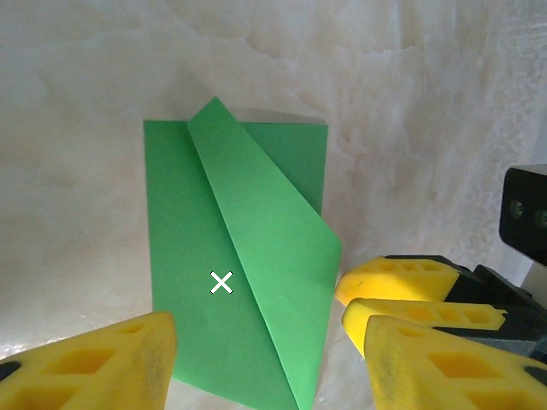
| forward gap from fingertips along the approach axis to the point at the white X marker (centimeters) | 5.1 |
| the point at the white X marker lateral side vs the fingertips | left |
